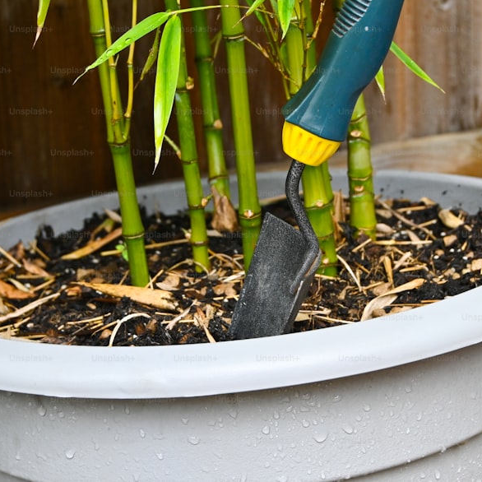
Question: How far should the jaws open to grab the green leaf at (165,81)?
Answer: 0.5 inches

Question: Work out how far the green leaf at (165,81) is from the camera's viewpoint.
Answer: 32.2 inches

Question: What is the longest measurement of the green leaf at (165,81)?
Answer: 3.8 inches

Question: How far is the planter rim from me, looking through this camera?
Answer: 29.1 inches

